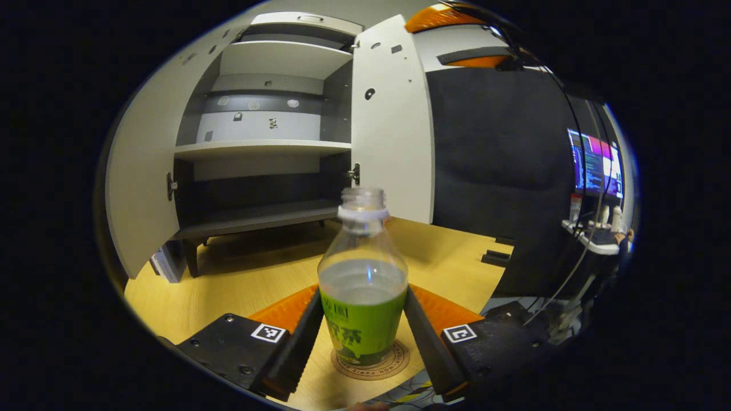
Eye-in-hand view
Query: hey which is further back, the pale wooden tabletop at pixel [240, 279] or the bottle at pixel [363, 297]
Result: The pale wooden tabletop.
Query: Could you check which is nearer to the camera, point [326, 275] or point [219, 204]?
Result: Point [326, 275].
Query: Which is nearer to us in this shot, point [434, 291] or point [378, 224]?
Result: Point [378, 224].
